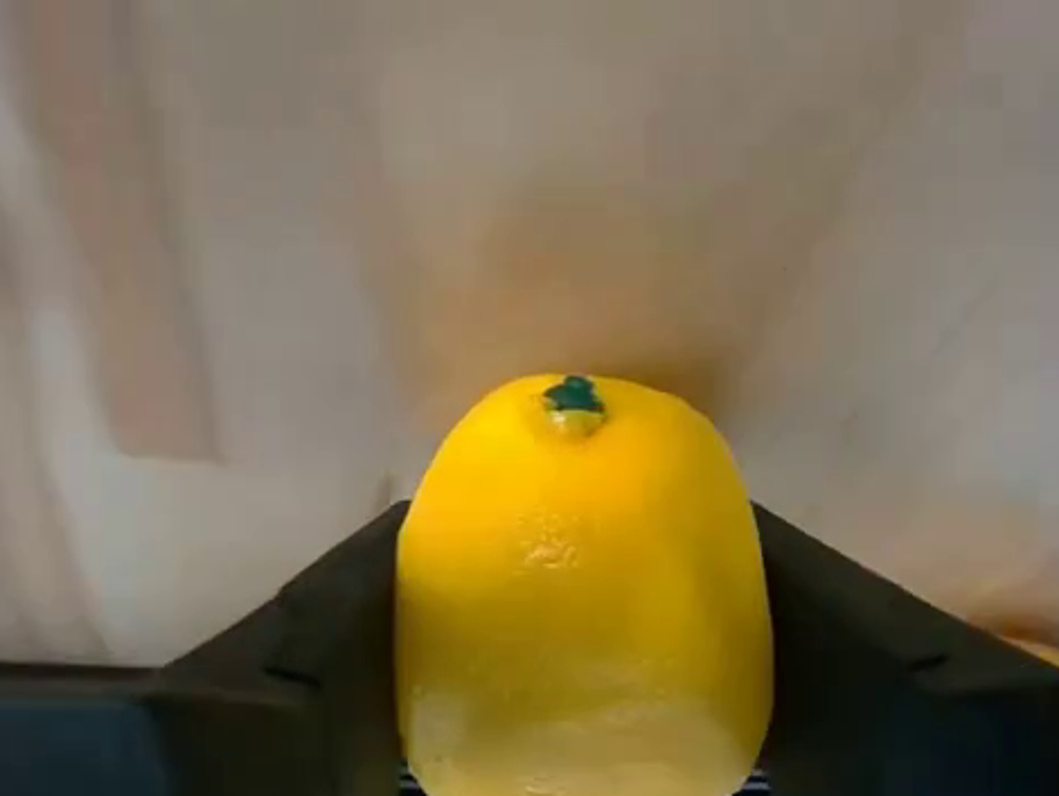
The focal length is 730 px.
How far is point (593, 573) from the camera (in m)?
0.07
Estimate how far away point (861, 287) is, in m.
0.09
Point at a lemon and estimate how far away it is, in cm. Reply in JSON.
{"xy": [584, 639], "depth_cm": 7.4}
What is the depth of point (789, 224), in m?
0.09
